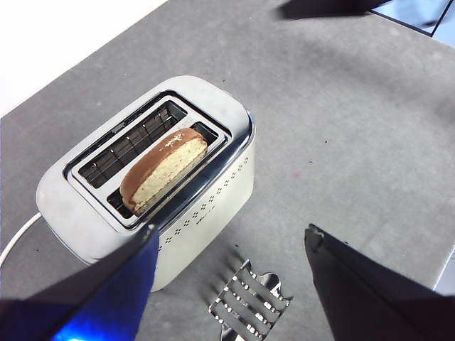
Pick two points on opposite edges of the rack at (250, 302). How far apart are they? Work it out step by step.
Physical span ≈ 8.5 cm
Edge pixels: (222, 289), (273, 325)
Span in the image = √((273 − 222)² + (325 − 289)²) = 62 px
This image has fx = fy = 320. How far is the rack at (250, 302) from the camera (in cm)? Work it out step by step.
Depth = focal length × physical span / span in the image = 320 × 8.5 / 62 = 43.9 cm
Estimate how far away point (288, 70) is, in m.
0.68
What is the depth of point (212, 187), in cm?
36.3
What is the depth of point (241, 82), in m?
0.67
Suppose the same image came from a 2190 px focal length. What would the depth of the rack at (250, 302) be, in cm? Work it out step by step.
Depth = focal length × physical span / span in the image = 2190 × 8.5 / 62 = 300.2 cm
